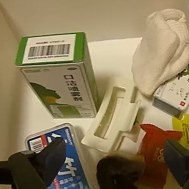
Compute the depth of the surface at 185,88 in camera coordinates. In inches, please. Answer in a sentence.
It's about 9.6 inches away.
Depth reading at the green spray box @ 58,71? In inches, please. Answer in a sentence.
It's 7.2 inches away.
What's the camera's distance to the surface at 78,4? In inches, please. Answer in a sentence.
It's about 10.3 inches away.
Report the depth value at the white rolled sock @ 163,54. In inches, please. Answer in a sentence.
It's about 9.0 inches away.
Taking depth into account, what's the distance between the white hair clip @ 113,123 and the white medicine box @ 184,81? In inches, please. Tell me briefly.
Best guess: 3.7 inches.
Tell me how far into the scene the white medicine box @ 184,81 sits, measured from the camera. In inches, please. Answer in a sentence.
I'd estimate 9.8 inches.
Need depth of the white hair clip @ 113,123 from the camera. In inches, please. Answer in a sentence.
Its depth is about 9.5 inches.
